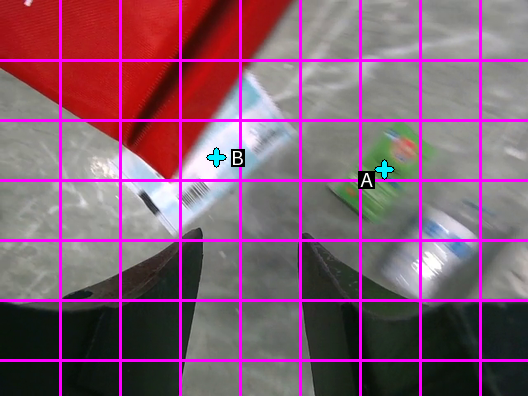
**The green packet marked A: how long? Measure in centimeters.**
The physical length of the green packet marked A comes to roughly 5.8 cm.

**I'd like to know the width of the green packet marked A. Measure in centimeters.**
The breadth of the green packet marked A is about 3.2 cm.

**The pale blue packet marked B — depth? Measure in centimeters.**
The distance from the camera to the pale blue packet marked B is 20.1 cm.

